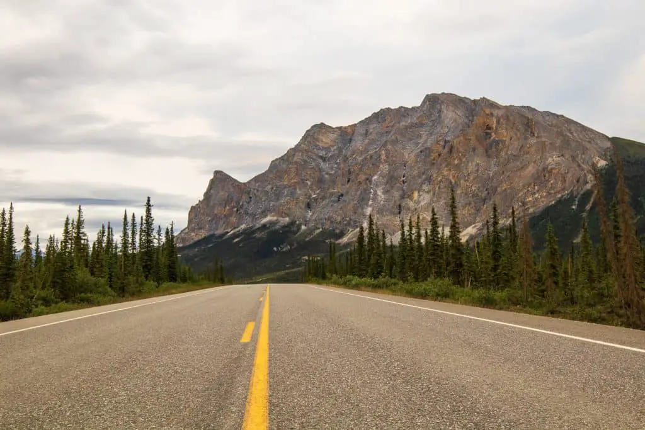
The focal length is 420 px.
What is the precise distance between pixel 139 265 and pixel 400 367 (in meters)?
65.1

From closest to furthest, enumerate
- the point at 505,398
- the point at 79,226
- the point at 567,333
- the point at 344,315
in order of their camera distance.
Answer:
the point at 505,398 → the point at 567,333 → the point at 344,315 → the point at 79,226

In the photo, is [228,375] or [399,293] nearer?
[228,375]

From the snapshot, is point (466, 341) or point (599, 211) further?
point (599, 211)

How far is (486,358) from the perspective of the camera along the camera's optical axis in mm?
5758

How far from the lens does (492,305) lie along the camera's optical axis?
17188 millimetres

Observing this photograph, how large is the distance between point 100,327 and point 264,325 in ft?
12.7

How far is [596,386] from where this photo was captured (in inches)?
171

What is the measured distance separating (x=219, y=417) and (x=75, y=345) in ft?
16.7

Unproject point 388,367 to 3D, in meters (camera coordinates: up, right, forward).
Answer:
(-1.86, 0.80, 5.14)

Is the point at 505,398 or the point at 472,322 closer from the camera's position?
the point at 505,398

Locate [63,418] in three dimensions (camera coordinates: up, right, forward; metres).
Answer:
(-1.67, -2.11, 3.47)

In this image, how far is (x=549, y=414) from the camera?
3486mm

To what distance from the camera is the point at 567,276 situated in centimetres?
6488

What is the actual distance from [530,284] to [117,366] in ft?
104

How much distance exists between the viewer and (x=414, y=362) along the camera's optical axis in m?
5.42

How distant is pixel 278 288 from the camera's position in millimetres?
35250

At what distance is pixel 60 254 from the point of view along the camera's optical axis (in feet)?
91.8

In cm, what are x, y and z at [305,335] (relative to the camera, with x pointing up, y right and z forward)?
(-224, -32, 790)

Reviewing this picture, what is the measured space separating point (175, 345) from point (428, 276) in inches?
2773

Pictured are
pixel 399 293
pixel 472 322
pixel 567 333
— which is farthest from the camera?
pixel 399 293

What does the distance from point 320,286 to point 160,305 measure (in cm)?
2942

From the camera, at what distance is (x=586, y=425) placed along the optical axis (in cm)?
320
